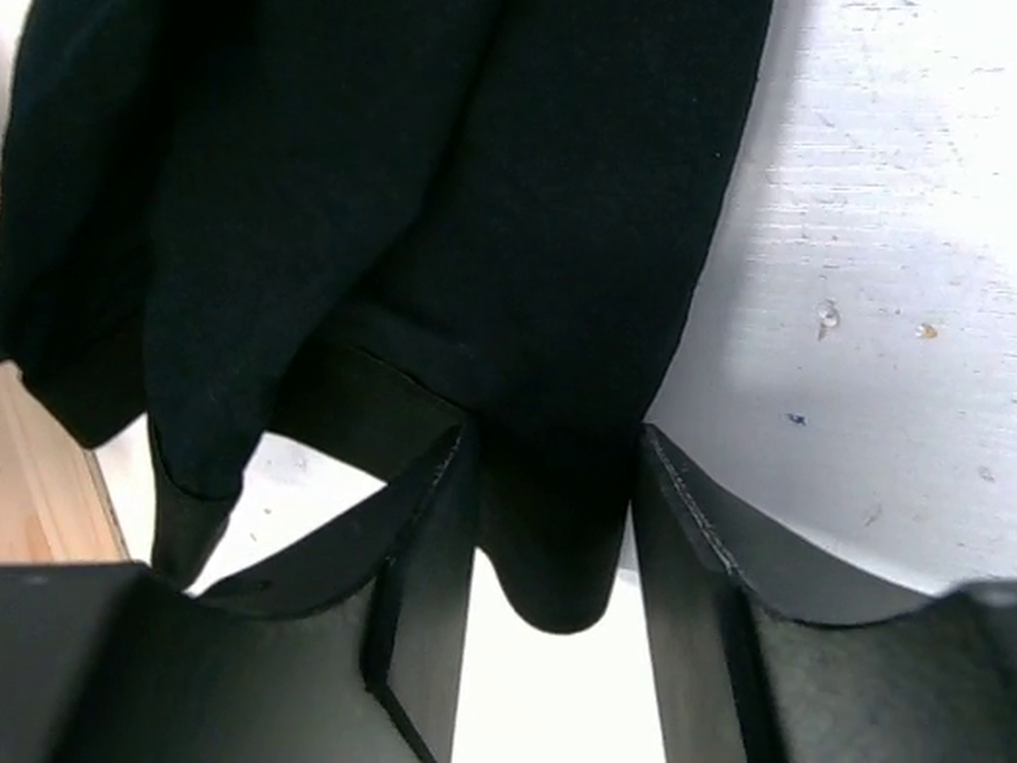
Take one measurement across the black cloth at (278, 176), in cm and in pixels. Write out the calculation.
Actual size ≈ 12.4 cm
Opposite edges: (7, 140), (709, 235)
Apparent size = √((709 - 7)² + (235 - 140)²) = 708 px
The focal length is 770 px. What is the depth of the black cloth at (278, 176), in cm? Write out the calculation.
Distance = focal length · actual size / apparent size = 770 · 12.4 / 708 = 13.5 cm
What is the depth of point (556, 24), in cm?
11.6
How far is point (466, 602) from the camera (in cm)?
12.9
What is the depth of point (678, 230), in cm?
12.2
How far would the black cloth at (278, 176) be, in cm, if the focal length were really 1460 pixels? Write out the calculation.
Distance = focal length · actual size / apparent size = 1460 · 12.4 / 708 = 25.6 cm
